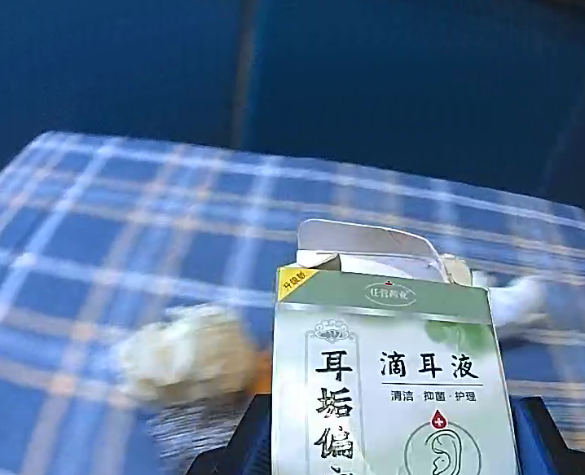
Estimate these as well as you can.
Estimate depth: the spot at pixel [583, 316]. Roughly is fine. Somewhere near 33 cm.
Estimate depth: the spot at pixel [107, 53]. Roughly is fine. Somewhere near 53 cm.
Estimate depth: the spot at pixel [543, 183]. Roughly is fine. Somewhere near 72 cm.
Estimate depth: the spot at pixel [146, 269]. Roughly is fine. Somewhere near 33 cm.
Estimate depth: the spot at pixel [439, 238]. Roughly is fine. Somewhere near 38 cm.
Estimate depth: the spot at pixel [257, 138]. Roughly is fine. Somewhere near 62 cm.
